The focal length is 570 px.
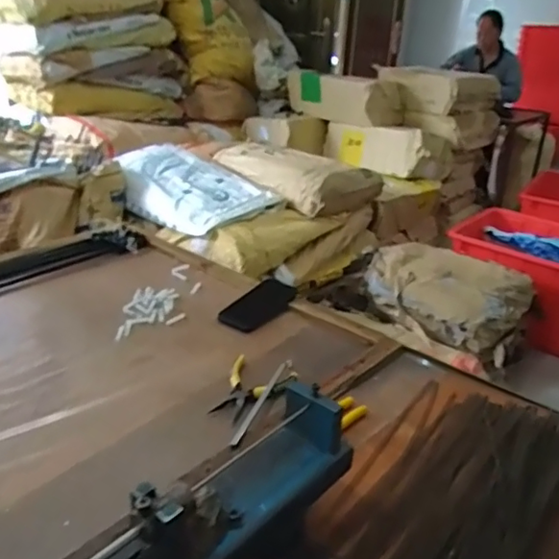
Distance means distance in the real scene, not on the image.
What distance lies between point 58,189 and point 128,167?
10.07 inches

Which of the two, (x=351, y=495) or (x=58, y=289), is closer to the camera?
(x=351, y=495)

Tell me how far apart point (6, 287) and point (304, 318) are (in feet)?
2.054

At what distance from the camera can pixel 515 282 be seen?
2.009 meters

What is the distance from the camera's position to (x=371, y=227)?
2.506 m

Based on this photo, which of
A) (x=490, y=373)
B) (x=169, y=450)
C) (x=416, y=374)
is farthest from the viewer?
(x=490, y=373)

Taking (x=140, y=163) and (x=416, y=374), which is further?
(x=140, y=163)

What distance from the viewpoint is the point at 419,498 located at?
672 mm

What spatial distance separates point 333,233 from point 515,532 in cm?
161.6

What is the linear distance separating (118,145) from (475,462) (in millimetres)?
1987

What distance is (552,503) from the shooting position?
673 mm

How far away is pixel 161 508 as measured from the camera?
1.513ft

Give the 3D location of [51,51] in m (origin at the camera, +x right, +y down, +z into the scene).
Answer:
(-1.007, -1.007, 2.507)

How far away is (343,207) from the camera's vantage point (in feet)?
7.285

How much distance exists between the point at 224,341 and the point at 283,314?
0.452 feet

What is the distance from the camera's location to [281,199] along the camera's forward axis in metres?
2.139

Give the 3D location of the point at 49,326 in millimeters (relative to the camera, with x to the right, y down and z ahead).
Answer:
(-502, 102, 1239)

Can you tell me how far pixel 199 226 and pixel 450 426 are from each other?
1349mm

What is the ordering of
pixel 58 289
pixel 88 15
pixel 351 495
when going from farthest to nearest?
pixel 88 15 → pixel 58 289 → pixel 351 495

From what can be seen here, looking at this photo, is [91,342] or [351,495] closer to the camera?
[351,495]

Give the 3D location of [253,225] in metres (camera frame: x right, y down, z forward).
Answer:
(-0.092, -0.189, 1.982)

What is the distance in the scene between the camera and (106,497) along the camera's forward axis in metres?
0.681

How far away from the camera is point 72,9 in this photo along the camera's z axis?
2.425 m
